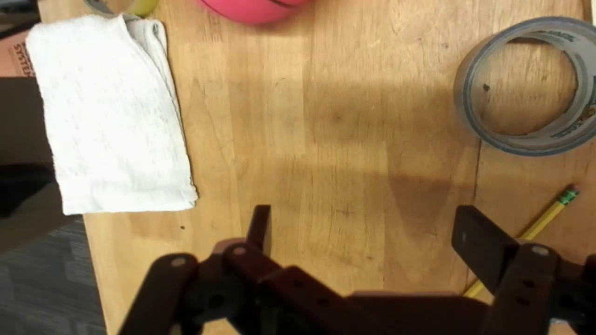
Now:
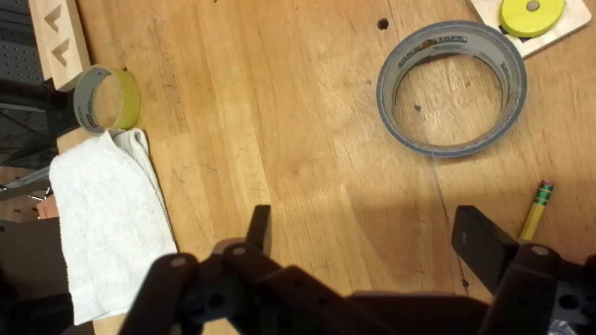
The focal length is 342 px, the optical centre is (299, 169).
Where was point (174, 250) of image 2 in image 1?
[187, 165]
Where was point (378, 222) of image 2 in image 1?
[409, 185]
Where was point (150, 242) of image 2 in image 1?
[160, 151]
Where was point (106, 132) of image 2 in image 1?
[119, 17]
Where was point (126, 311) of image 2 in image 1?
[124, 211]
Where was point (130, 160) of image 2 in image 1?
[145, 57]
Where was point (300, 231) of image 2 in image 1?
[328, 175]
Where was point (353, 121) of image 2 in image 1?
[415, 82]
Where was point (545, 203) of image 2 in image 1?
[566, 203]
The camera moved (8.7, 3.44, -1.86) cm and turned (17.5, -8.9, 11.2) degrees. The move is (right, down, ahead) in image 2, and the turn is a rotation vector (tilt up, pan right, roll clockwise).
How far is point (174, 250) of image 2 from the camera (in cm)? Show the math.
Match in image 1: (187, 165)
Lens distortion: small
Corrected for the turn = (187, 165) rotated by (-17.5, 8.9, -11.2) degrees = (251, 288)
Parallax in x = 251 − 174 = 77 px
Pixels from centre = 251 − 299 = -48 px
Depth = (focal length × move right − pixels from centre × move ahead) ÷ parallax = (342 × 8.7 − (-48) × (-1.86)) ÷ 77 = (2975.4 − 89.28) ÷ 77 = 2886.12 ÷ 77 = 37.5 cm
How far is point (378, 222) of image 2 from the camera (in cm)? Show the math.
Match in image 1: (409, 185)
Lens distortion: small
Corrected for the turn = (409, 185) rotated by (-17.5, 8.9, -11.2) degrees = (492, 268)
Parallax in x = 492 − 378 = 114 px
Pixels from centre = 492 − 299 = 193 px
Depth = (focal length × move right − pixels from centre × move ahead) ÷ parallax = (342 × 8.7 − 193 × (-1.86)) ÷ 114 = (2975.4 − (-358.98)) ÷ 114 = 3334.38 ÷ 114 = 29.2 cm
